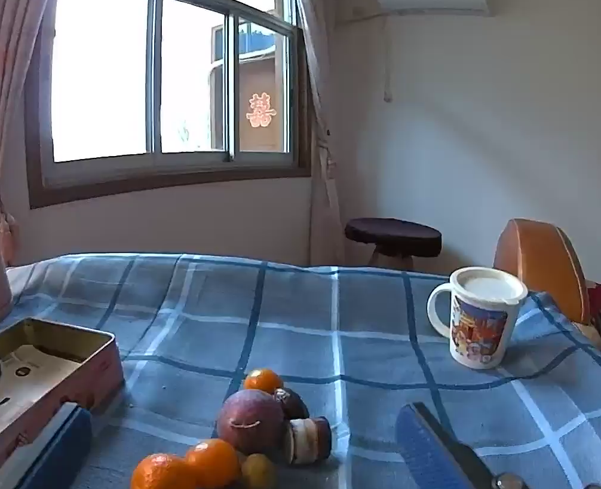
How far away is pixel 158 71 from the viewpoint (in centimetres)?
148.8

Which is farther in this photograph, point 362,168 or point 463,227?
point 362,168

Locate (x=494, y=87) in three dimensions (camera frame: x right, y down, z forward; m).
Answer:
(1.331, -1.086, 2.053)

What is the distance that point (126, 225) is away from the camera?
55.71 inches

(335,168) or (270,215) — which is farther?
(335,168)

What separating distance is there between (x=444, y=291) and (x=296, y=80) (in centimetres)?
229.1

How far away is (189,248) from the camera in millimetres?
1750

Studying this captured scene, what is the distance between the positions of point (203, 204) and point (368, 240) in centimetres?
97.6

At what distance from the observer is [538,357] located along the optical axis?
35.9 cm

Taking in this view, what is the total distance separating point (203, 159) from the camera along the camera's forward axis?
6.043ft

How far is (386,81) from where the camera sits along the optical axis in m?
2.465

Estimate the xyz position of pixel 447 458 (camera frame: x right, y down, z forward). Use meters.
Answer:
(0.041, 0.053, 0.078)

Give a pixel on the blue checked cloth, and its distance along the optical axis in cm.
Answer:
[372,345], 42.6 cm

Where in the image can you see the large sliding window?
(168, 66)

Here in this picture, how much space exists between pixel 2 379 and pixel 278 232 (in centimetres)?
212.8

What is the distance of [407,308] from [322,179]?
2187 mm

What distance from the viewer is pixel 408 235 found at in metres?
2.100

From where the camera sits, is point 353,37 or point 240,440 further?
point 353,37

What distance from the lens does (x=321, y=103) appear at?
242.6cm
